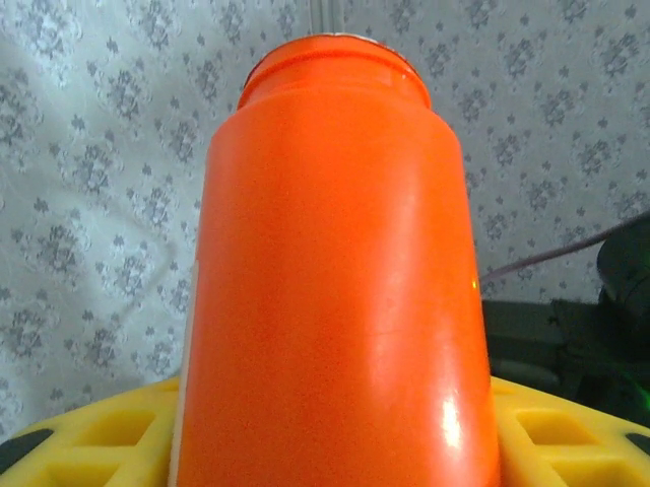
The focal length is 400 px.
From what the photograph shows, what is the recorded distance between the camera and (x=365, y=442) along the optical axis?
0.157 ft

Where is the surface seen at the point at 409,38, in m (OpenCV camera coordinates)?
(0.124, -0.319, 0.613)

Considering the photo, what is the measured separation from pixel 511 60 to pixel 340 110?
0.605m

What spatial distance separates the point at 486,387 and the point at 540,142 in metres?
0.613

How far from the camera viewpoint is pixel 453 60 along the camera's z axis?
59.4 cm

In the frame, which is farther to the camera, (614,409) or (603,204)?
(603,204)

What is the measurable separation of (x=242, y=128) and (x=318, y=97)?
13 millimetres

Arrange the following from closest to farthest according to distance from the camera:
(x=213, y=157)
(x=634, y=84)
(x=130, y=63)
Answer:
(x=213, y=157) < (x=130, y=63) < (x=634, y=84)

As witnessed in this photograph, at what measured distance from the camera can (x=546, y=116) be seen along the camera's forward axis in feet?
1.838

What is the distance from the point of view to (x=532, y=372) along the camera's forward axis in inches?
9.20

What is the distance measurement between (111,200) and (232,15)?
0.289 m

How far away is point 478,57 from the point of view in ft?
1.883

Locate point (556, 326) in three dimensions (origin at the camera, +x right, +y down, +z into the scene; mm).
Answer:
(134, 49, 235)

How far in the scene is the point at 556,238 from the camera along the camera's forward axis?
62.1 cm

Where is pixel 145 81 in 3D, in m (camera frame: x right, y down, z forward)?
(-0.204, -0.180, 0.437)

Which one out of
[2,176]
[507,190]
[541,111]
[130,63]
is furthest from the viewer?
[507,190]

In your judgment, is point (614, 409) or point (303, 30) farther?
point (303, 30)

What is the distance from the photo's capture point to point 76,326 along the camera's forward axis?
0.424 m

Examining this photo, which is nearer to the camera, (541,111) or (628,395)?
(628,395)

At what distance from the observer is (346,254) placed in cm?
5.4

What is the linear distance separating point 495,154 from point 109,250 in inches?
21.76

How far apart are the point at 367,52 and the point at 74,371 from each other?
492mm

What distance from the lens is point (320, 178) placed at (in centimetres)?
5.7
